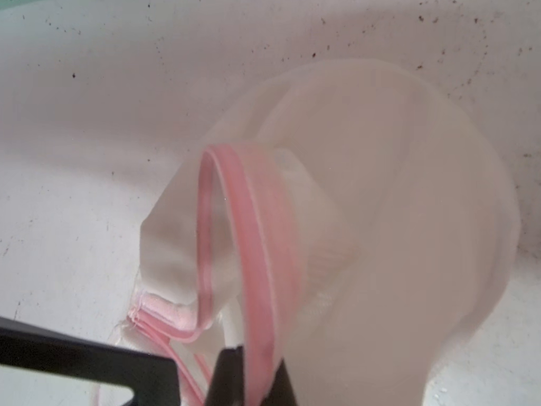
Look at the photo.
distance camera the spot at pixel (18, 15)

0.329 meters

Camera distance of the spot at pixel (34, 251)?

0.302 meters

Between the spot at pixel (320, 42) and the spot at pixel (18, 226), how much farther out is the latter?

0.118 meters

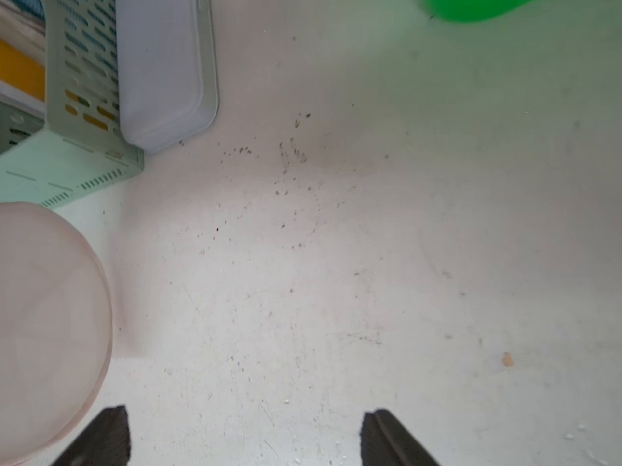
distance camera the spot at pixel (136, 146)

0.284 meters

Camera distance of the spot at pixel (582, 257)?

0.185 meters

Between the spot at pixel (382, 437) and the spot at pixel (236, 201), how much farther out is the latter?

0.167 meters

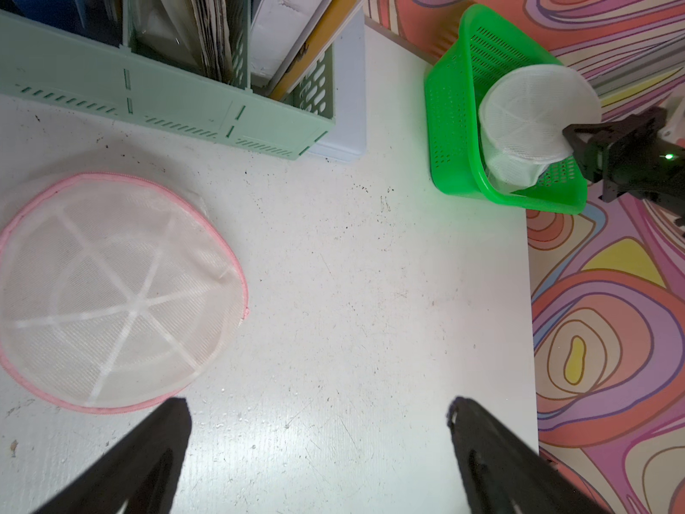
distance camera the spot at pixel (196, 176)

0.268 meters

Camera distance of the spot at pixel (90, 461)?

0.211 meters

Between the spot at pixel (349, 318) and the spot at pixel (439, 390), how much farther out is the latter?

0.090 meters

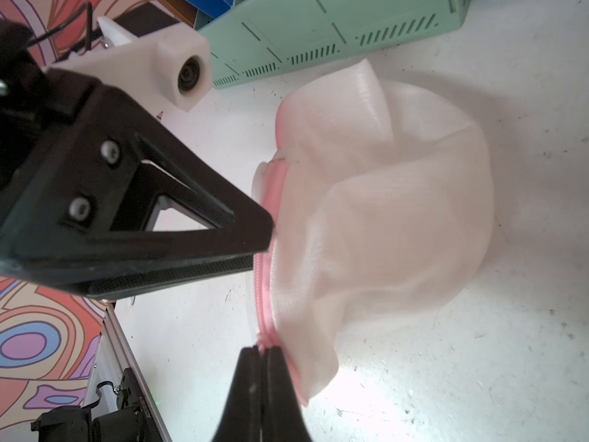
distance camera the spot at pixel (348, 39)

0.228 meters

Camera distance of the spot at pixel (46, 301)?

0.487 meters

